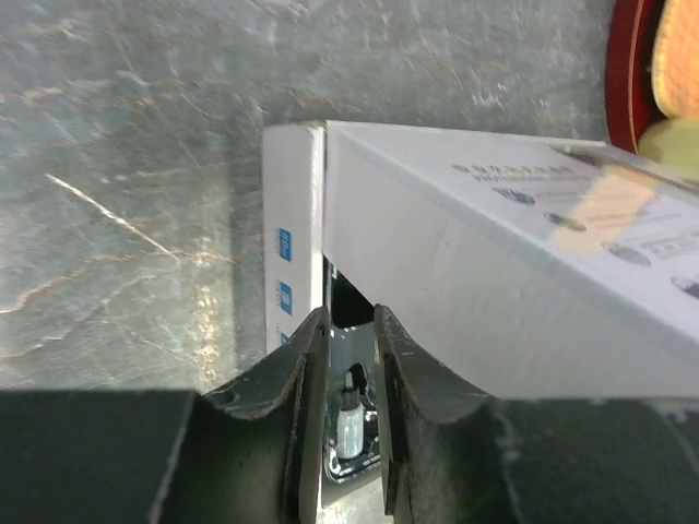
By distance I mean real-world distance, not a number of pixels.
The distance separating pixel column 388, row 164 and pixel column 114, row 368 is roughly 17.3 centimetres.
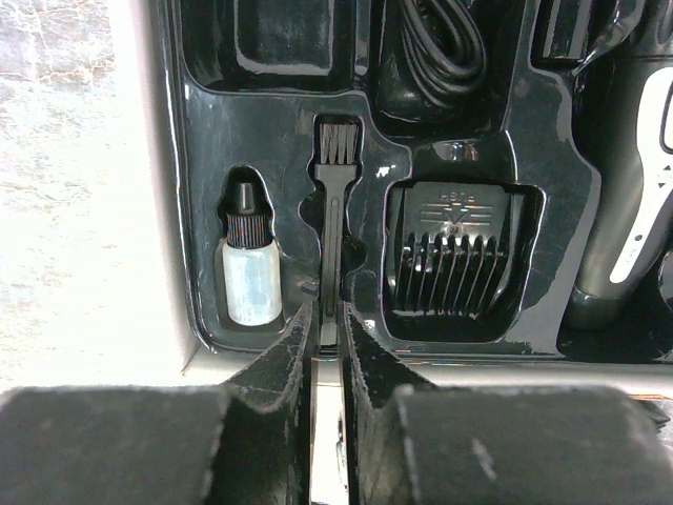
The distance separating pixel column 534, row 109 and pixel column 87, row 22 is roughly 17.5 centimetres.
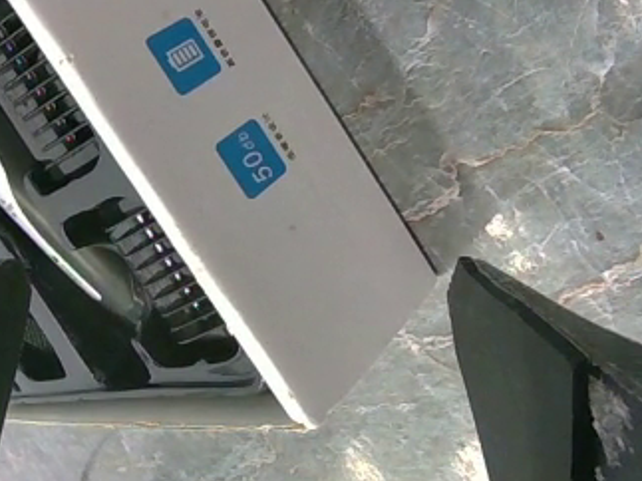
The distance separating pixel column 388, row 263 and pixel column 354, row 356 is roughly 2.8 centimetres.
